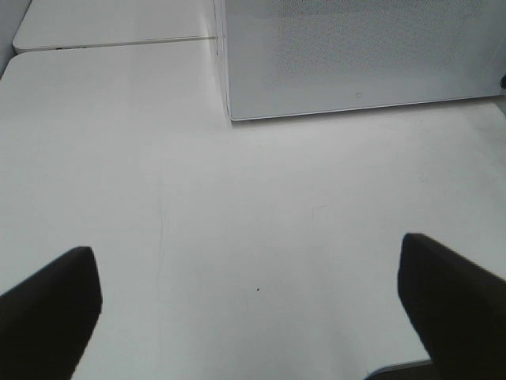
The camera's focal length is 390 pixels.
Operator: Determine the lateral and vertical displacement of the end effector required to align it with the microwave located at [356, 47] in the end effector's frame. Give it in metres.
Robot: 0.131 m right / 0.045 m up
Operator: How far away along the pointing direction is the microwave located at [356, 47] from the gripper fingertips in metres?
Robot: 0.390 m
